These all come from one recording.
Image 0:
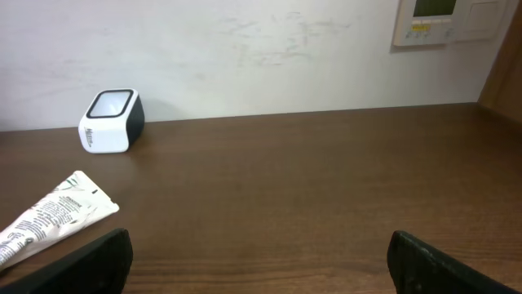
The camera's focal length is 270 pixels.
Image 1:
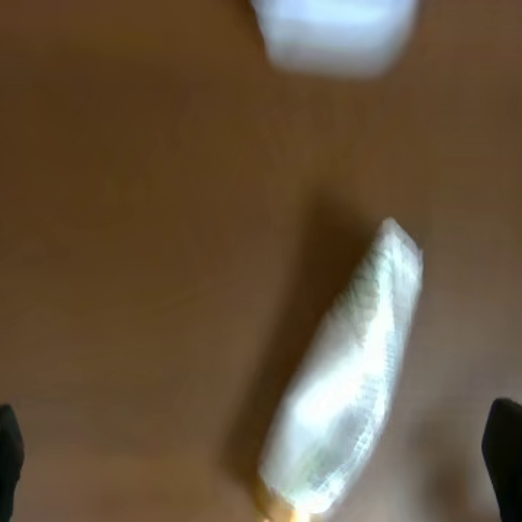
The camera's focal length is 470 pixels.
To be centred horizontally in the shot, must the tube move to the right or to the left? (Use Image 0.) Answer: right
